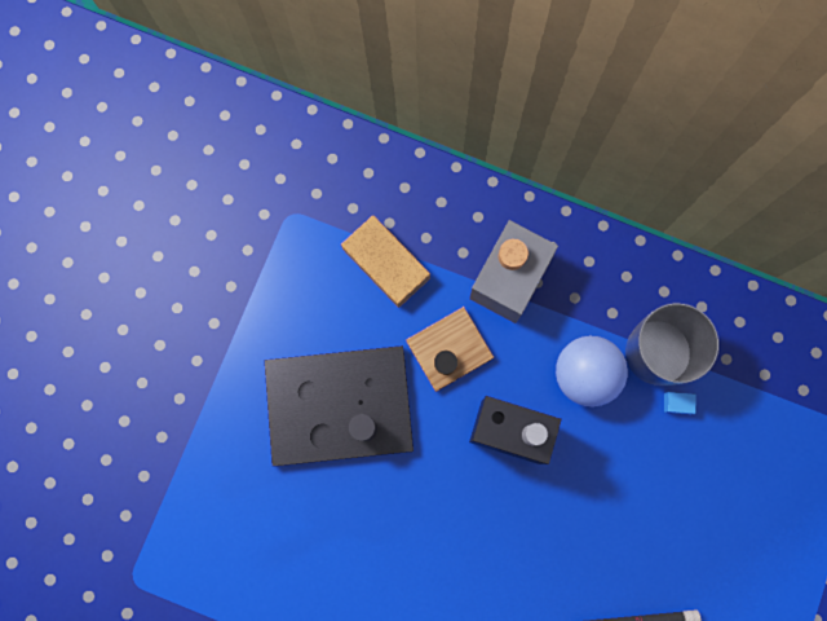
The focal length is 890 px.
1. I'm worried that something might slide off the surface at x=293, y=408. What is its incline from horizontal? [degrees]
0
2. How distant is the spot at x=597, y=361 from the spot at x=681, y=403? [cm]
10.8
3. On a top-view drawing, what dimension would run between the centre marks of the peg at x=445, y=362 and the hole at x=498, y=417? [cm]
7.2
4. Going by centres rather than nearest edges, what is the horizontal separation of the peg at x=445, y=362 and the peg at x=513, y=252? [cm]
11.4
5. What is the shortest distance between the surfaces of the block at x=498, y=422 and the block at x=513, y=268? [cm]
8.3
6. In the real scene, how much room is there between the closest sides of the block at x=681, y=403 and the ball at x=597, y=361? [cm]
4.8
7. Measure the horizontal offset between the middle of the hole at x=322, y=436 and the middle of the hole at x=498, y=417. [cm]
16.4
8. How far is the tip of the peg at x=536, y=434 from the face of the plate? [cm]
3.5
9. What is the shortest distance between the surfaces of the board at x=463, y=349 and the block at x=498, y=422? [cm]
3.0
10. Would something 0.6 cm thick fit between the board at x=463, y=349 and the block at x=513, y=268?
yes
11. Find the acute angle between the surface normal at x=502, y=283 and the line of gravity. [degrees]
0
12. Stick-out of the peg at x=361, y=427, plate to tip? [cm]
4.5
